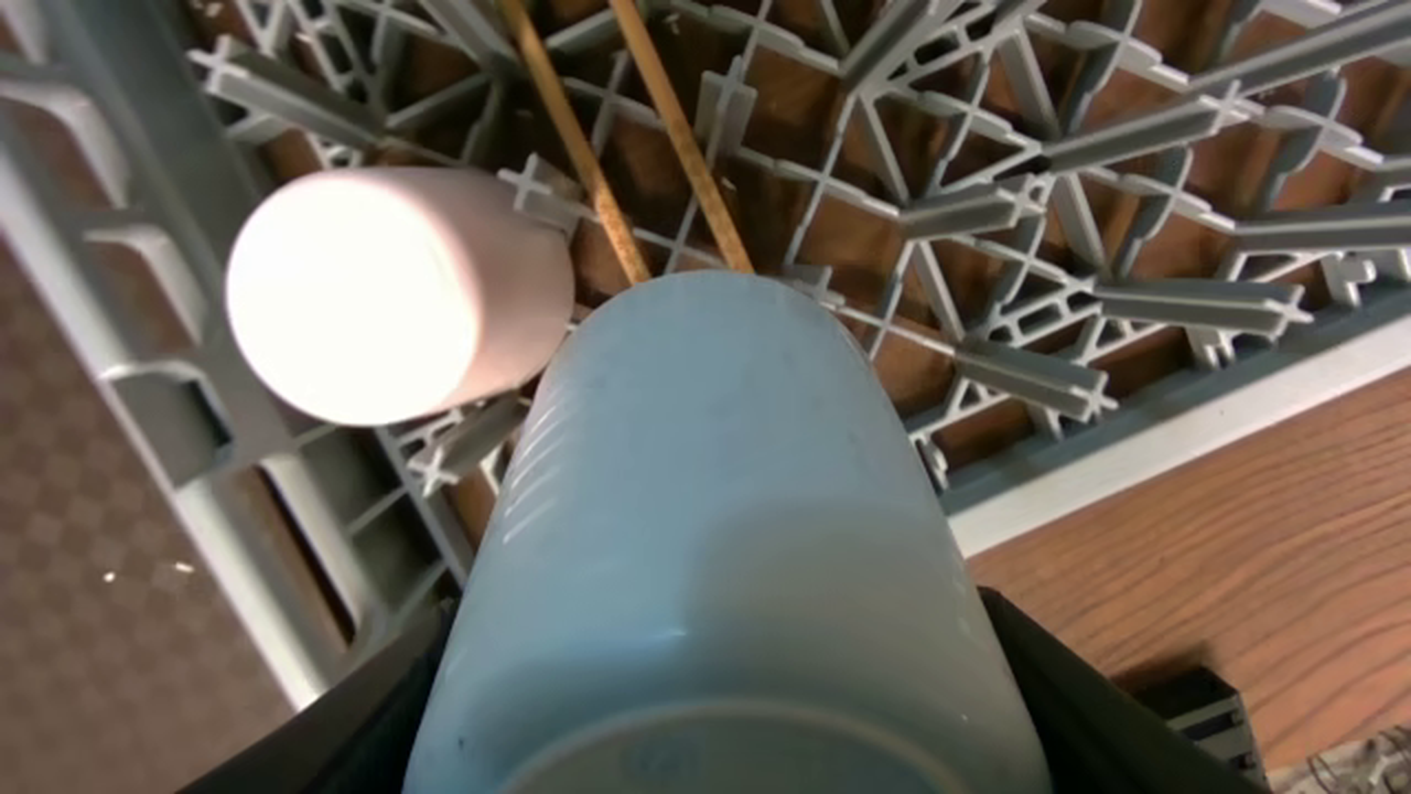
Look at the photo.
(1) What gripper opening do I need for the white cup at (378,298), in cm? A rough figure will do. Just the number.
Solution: 6
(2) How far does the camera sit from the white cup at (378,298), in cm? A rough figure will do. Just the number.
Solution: 16
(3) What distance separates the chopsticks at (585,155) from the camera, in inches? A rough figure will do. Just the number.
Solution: 9
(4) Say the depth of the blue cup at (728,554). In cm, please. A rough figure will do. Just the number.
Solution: 6
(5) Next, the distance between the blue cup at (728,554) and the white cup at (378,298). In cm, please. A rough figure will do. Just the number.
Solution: 12
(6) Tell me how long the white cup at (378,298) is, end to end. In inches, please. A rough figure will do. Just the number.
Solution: 4
